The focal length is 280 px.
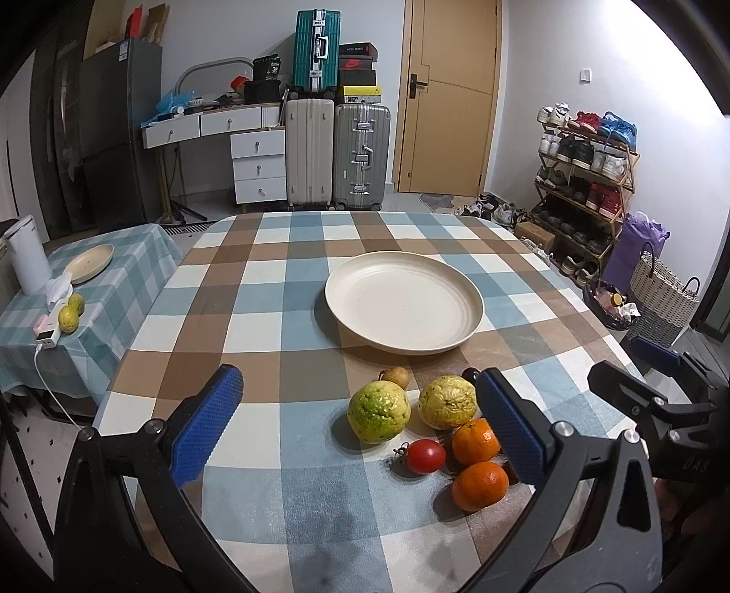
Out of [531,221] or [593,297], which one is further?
[531,221]

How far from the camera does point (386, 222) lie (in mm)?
659

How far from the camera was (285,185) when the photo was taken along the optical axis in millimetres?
1855

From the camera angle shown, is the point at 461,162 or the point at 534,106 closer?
the point at 534,106

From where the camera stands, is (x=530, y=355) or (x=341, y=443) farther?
(x=530, y=355)

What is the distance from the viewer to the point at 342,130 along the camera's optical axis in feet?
5.48

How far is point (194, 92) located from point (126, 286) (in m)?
2.01

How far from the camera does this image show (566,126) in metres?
1.28

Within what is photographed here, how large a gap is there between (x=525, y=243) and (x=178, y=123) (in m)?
2.41

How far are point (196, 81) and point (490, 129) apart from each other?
9.584 ft

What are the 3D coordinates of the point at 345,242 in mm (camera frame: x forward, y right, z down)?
(560, -25, -87)

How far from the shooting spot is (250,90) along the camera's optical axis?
1466 mm

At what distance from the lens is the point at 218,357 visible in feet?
0.98

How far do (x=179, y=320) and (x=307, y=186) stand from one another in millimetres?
1705

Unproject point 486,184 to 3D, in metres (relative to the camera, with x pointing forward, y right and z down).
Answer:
(2.822, 1.465, -1.160)

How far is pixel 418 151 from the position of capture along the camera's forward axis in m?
2.49

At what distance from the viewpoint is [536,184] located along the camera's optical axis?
5.670ft

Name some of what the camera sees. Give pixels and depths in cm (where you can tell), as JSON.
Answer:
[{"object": "green guava", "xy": [378, 410], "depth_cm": 22.1}, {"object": "yellow guava", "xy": [448, 401], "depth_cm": 23.0}, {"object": "empty cream plate", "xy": [403, 301], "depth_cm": 40.5}, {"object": "side table", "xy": [132, 255], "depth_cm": 66.0}, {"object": "white kettle", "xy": [27, 255]}]
